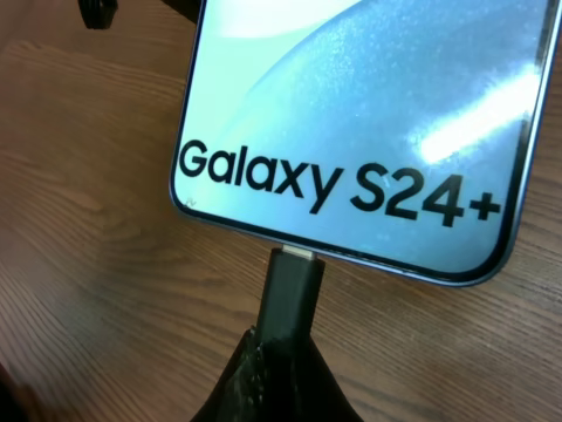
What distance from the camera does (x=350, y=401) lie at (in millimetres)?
240

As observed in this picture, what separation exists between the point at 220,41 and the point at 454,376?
0.729 ft

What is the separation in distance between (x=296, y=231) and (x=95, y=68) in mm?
536

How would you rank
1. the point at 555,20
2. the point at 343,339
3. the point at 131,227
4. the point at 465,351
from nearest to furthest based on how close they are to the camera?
the point at 555,20, the point at 465,351, the point at 343,339, the point at 131,227

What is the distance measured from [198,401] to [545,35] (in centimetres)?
30.3

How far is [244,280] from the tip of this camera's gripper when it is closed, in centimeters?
21.1

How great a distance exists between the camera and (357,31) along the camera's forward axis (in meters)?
0.074

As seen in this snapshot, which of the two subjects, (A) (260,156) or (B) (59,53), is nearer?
(A) (260,156)

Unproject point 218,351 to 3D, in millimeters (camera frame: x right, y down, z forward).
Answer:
(-48, 108, 293)

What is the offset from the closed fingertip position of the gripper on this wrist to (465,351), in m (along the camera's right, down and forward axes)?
(0.107, 0.048, 0.126)

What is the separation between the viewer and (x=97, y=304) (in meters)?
0.366

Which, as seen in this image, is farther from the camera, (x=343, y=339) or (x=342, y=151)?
(x=343, y=339)

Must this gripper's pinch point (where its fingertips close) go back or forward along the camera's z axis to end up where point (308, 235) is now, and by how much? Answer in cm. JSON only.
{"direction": "back", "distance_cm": 1.8}

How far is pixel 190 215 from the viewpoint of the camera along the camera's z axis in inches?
3.54

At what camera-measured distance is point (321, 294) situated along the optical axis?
271mm

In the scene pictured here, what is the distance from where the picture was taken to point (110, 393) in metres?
0.326

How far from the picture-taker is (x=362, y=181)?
72 mm

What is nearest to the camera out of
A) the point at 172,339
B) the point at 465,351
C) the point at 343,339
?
the point at 465,351

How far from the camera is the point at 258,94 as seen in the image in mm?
82

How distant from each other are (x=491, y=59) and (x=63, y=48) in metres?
0.658

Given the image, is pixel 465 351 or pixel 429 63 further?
pixel 465 351

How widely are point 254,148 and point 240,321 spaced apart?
0.234 metres

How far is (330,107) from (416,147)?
1.9cm

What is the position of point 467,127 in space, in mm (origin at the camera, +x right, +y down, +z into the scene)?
(32, -15, 65)

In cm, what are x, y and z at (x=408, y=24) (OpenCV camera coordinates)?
(2.4, -3.5, 7.0)

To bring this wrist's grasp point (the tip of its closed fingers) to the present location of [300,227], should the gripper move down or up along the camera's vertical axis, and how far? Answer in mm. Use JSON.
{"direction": "up", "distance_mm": 31}

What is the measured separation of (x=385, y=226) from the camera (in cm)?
7.0
